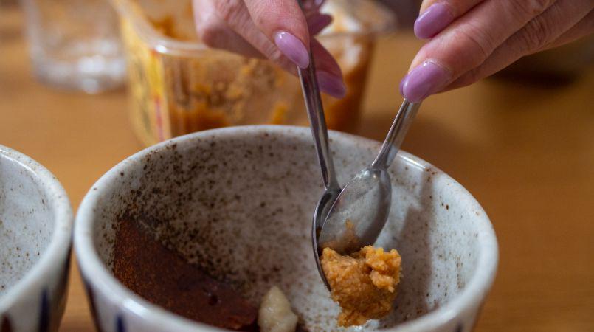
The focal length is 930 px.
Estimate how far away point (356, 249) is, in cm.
32.9
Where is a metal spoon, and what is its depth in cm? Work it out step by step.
Pixel: (322, 153)
Opposite edges: (311, 54), (328, 288)
Size in the image = √((328 − 311)² + (288 − 54)²) = 235 px
Real size ≈ 8.3 cm
Depth = focal length × real size / size in the image = 930 × 8.3 / 235 = 32.8 cm
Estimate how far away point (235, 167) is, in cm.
34.3
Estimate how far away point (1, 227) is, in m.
0.32
